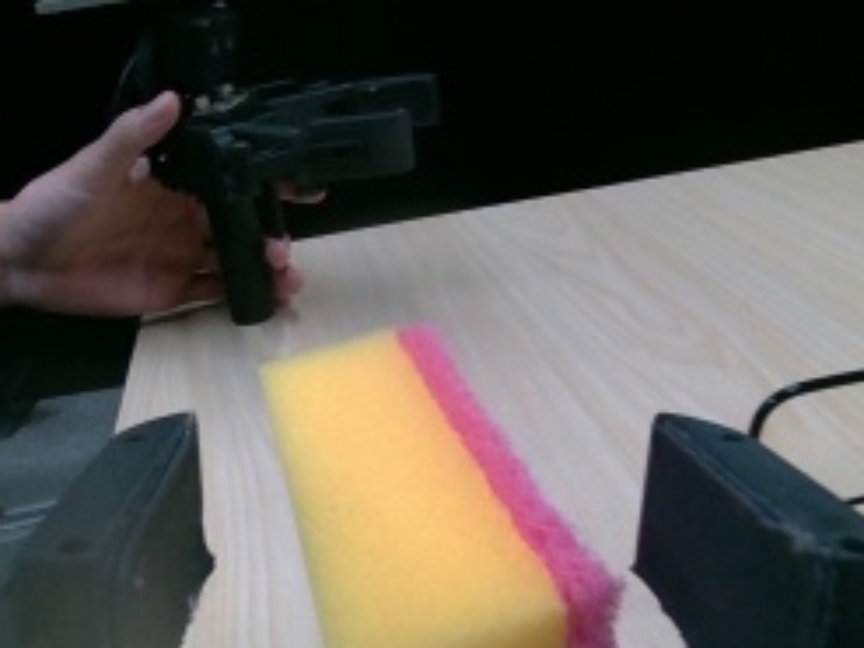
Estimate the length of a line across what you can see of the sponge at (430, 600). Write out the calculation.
Physical size ≈ 3.1 cm
Edge pixels: (324, 626), (597, 560)
Size in pixels = √((597 − 324)² + (626 − 560)²) = 281 px
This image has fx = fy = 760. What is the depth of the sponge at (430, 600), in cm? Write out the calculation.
Distance = focal length × physical size / size in pixels = 760 × 3.1 / 281 = 8.4 cm
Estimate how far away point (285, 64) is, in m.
0.983
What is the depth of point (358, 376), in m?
0.123
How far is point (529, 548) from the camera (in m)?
0.085
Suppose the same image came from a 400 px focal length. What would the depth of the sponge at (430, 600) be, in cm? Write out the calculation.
Distance = focal length × physical size / size in pixels = 400 × 3.1 / 281 = 4.4 cm
